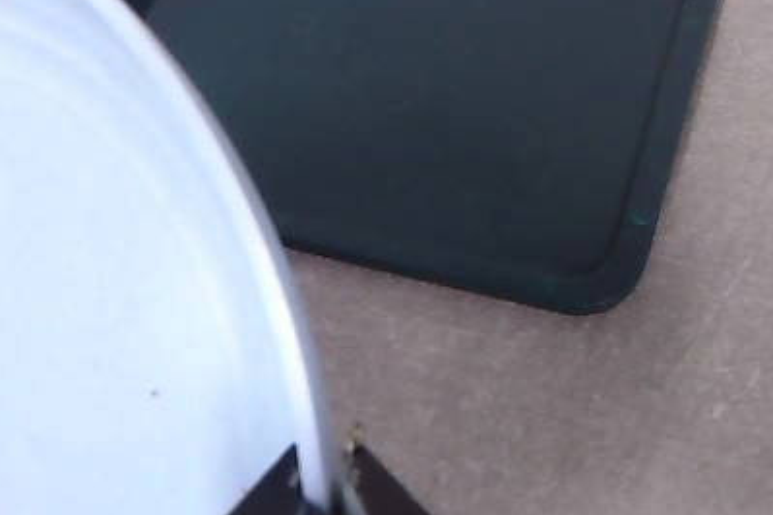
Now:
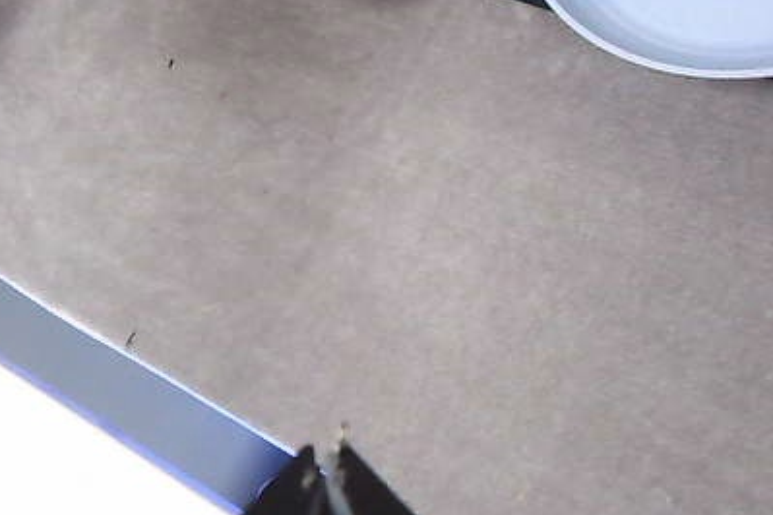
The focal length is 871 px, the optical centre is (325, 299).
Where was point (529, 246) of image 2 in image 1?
hidden
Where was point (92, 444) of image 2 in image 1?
out of view
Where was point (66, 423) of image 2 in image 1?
out of view
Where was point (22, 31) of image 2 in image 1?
out of view
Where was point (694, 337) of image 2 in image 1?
out of view
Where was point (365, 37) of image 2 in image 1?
out of view
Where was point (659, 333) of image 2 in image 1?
out of view
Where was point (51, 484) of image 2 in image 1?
out of view
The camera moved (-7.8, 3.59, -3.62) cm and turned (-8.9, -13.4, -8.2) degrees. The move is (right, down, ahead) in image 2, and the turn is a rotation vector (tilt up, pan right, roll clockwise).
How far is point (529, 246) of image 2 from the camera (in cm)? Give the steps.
Same point in image 1: hidden, so can't triangulate
Depth ≈ 38.8 cm
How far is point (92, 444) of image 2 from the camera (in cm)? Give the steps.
Same point in image 1: out of view, so can't triangulate
Depth ≈ 46.4 cm
